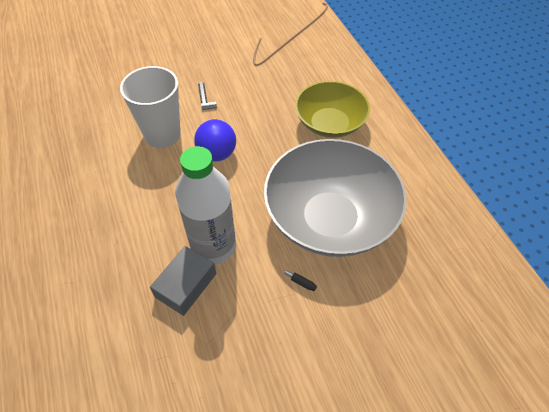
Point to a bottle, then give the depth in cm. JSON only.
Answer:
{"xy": [205, 206], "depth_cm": 47.2}

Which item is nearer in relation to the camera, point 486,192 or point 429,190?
point 429,190

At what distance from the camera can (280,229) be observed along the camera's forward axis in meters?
0.534

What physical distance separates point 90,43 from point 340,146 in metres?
0.486

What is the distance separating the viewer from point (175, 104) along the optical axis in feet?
2.038

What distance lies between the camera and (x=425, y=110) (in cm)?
198.6

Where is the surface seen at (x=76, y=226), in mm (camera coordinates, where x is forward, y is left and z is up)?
(597, 249, -25)

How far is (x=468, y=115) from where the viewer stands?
77.54 inches

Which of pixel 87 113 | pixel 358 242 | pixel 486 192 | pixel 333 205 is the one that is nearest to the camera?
pixel 358 242

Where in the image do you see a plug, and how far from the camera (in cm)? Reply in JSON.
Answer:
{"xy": [301, 281], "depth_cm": 54.4}

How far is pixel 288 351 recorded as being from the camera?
508mm

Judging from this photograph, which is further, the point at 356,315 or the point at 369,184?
the point at 369,184

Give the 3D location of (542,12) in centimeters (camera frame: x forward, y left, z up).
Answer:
(238.9, -135.2, 97.5)

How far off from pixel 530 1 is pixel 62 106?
2549 millimetres

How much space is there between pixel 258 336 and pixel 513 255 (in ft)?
1.063

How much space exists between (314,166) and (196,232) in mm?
198

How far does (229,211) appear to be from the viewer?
508mm

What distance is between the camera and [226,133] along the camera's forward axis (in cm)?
62.1

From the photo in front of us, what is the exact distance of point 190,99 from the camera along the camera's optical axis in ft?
2.390
